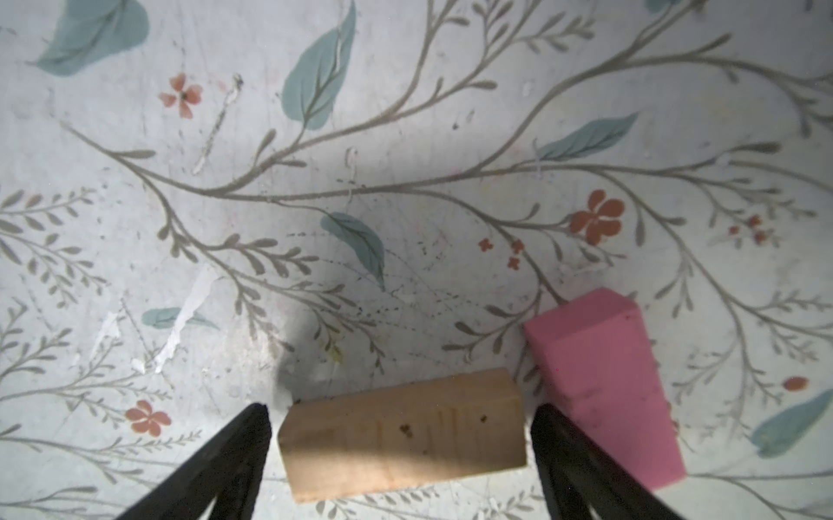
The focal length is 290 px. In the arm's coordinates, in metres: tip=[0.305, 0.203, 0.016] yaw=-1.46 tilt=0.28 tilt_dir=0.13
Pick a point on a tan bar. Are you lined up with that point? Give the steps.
Tan bar: at (404, 432)
Where the gripper would land: (398, 420)
Offset right in the picture ~ 0.002 m
Offset up in the picture ~ 0.001 m
Picture right, in the arm's axes = (cos(yaw), sin(yaw)) = (cos(-1.46), sin(-1.46)) = (0.111, -0.994)
Picture up, in the arm's axes = (-sin(yaw), cos(yaw)) = (0.994, 0.111)
Move = offset right * picture right + offset up * picture up = 0.002 * (0.111, -0.994) + 0.001 * (0.994, 0.111) = (0.001, -0.002) m
New position = tip + move = (0.305, 0.203) + (0.001, -0.002) = (0.306, 0.201) m
Distance to move = sqrt(0.001**2 + (-0.002)**2) = 0.002 m
Lined up (within 0.02 m)? 0.002 < 0.02, so yes
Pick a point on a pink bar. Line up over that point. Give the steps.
Pink bar: at (604, 382)
Where the gripper would land: (398, 420)
Offset right in the picture ~ 0.060 m
Offset up in the picture ~ 0.016 m
Picture right, in the arm's axes = (cos(yaw), sin(yaw)) = (cos(-1.46), sin(-1.46)) = (0.111, -0.994)
Picture up, in the arm's axes = (-sin(yaw), cos(yaw)) = (0.994, 0.111)
Move = offset right * picture right + offset up * picture up = 0.060 * (0.111, -0.994) + 0.016 * (0.994, 0.111) = (0.023, -0.058) m
New position = tip + move = (0.305, 0.203) + (0.023, -0.058) = (0.328, 0.145) m
Distance to move = sqrt(0.023**2 + (-0.058)**2) = 0.062 m
Already lined up (within 0.02 m)? 0.062 >= 0.02, so no
